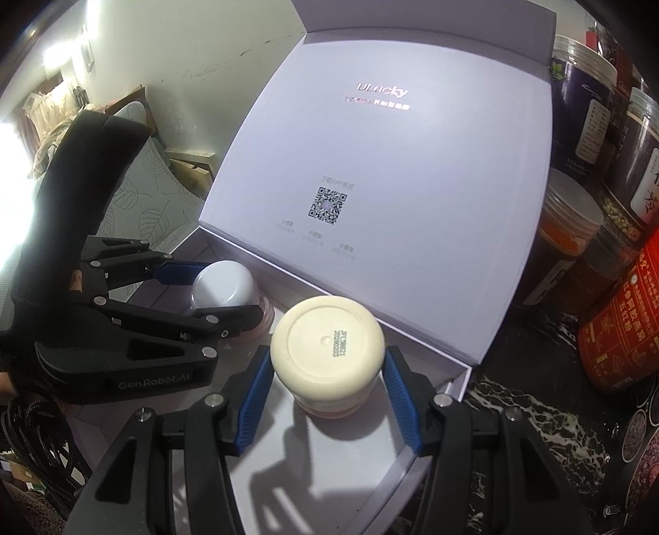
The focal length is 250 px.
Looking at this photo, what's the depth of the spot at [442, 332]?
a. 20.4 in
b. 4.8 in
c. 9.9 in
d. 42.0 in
b
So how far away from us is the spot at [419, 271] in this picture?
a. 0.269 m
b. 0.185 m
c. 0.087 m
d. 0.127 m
d
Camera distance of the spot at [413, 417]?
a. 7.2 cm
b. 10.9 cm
a
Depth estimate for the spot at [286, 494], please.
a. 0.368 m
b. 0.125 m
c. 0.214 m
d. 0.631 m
b
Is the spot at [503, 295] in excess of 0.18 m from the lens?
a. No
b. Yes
a
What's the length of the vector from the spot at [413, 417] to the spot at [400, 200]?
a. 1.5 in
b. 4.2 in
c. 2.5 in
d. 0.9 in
b
